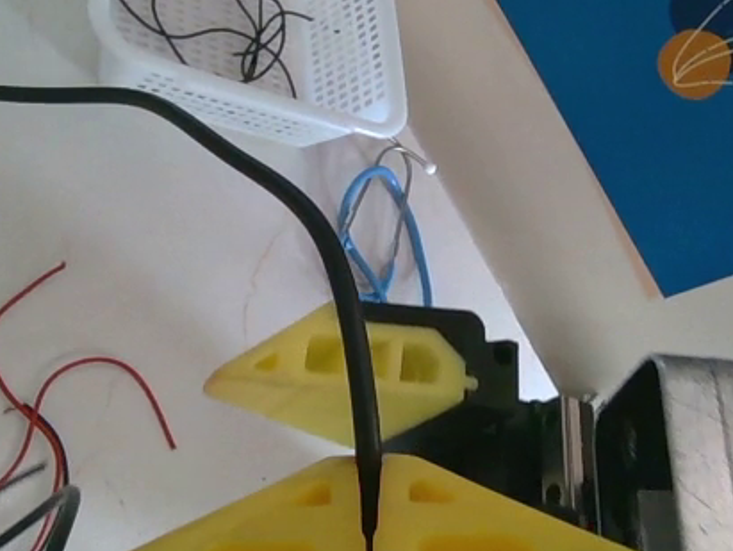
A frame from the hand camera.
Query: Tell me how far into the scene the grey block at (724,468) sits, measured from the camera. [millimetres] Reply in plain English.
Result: The grey block at (724,468) lies at roughly 115 millimetres from the camera.
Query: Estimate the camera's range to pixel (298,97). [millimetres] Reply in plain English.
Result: The distance from the camera to pixel (298,97) is 650 millimetres.
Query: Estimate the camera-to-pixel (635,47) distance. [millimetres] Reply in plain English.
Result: The estimated depth of pixel (635,47) from the camera is 632 millimetres.
